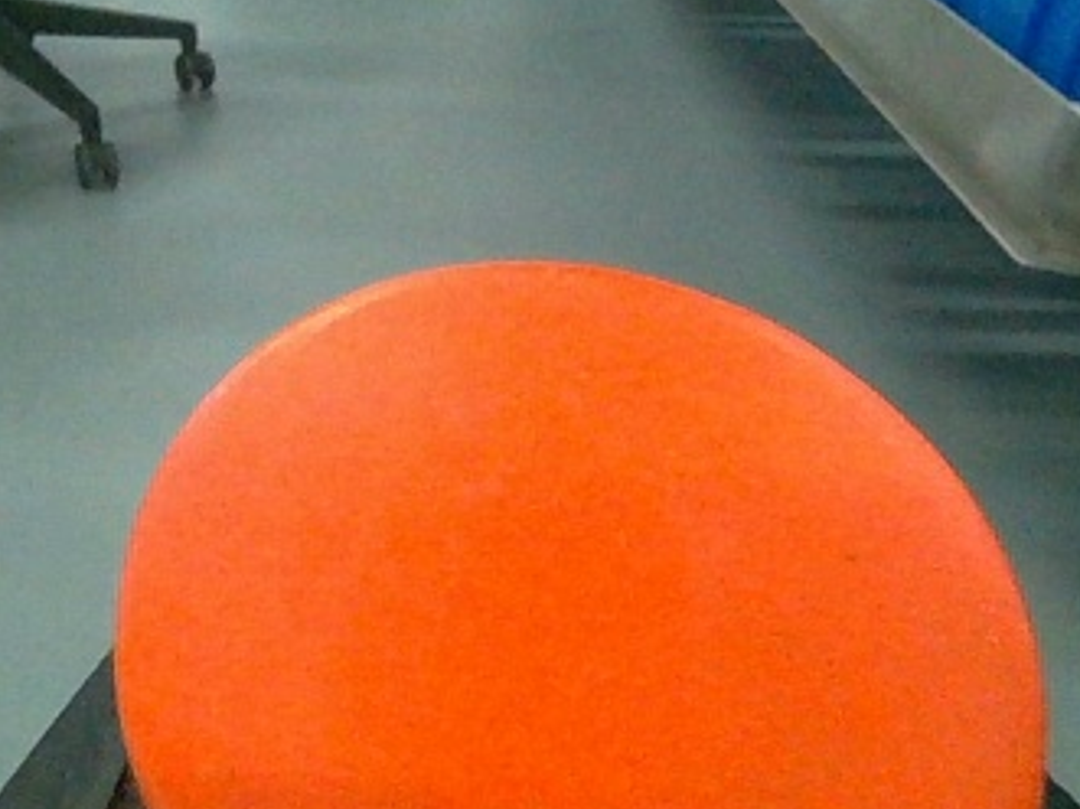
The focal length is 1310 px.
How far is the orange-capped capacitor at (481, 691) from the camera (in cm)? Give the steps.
Physical size: about 4.5 cm
Edge pixels: (119, 691), (1045, 691)
Apparent size = 1045 - 119 = 926 px
Depth = focal length * physical size / apparent size = 1310 * 4.5 / 926 = 6.4 cm
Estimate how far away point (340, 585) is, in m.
0.063
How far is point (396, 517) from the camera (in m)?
0.064
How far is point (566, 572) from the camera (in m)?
0.063
